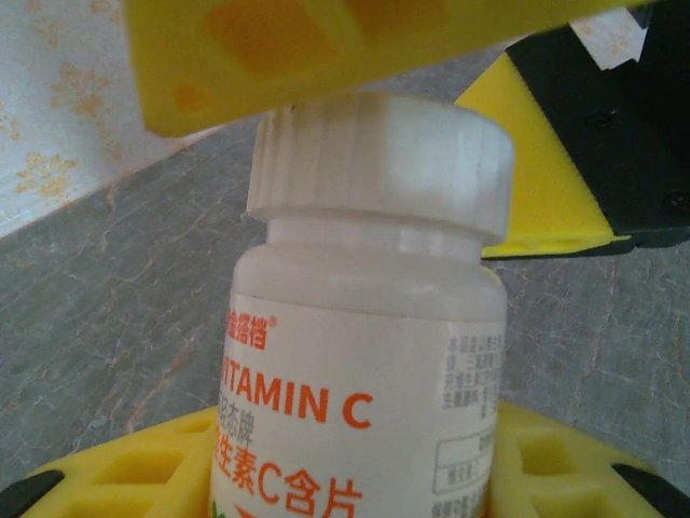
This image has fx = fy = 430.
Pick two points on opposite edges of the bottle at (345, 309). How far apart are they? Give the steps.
True size ≈ 4.3 cm
Opposite edges: (230, 299), (505, 325)
Size in pixels = √((505 − 230)² + (325 − 299)²) = 276 px
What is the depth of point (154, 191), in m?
0.462
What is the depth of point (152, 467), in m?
0.068
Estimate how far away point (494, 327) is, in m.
0.062
